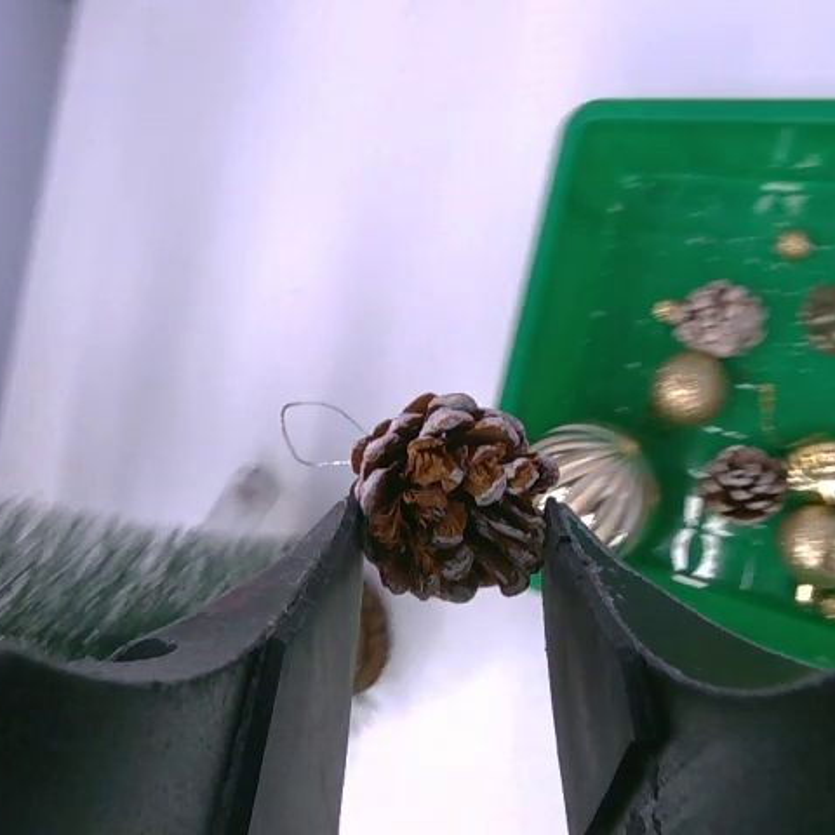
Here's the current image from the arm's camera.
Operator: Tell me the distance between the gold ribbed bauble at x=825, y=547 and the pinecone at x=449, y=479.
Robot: Roughly 24.1 cm.
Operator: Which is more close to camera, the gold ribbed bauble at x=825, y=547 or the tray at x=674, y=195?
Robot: The gold ribbed bauble sits closer.
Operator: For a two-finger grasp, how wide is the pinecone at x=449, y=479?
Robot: Roughly 3.6 cm.
